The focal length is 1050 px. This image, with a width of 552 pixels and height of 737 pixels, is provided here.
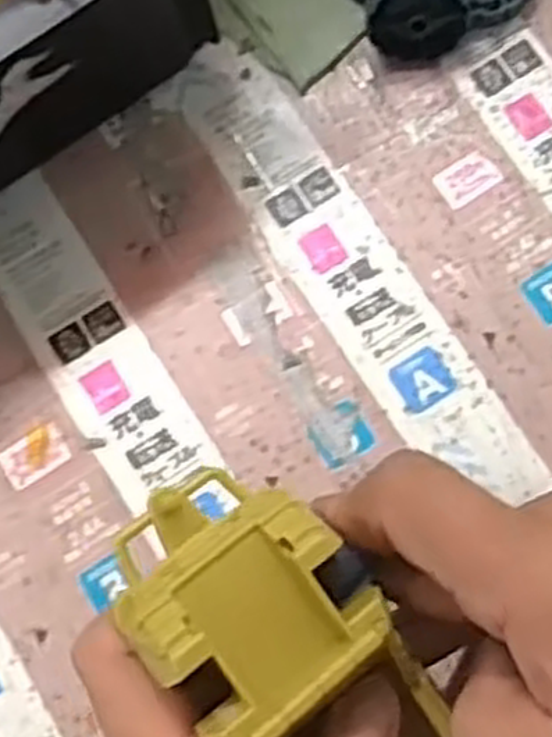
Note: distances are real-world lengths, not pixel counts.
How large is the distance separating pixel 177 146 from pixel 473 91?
4.63 inches

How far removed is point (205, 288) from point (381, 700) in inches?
7.16

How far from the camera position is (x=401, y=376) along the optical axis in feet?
1.259

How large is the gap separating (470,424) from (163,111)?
0.171 metres

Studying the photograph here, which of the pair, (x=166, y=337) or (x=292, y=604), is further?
(x=166, y=337)

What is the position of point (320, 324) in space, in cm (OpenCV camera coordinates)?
(1.7, -1.6, 39.0)

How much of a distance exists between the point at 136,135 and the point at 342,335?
0.374ft

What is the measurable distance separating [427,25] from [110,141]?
0.130 metres

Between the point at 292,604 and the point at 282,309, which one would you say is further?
the point at 282,309

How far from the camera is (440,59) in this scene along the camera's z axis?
40.6 centimetres

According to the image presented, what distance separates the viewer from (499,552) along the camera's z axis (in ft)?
0.772

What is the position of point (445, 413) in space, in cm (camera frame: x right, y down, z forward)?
(6.2, 1.6, 37.8)

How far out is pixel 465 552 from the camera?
0.240 m

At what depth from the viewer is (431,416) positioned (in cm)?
37.9

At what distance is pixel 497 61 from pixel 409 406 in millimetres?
142

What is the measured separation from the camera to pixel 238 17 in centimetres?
41.7

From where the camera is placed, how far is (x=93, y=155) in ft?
1.360

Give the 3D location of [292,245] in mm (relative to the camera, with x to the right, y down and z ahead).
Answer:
(7, -47, 399)

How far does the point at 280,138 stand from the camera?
16.06 inches

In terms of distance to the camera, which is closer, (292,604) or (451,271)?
(292,604)

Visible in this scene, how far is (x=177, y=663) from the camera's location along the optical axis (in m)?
0.242
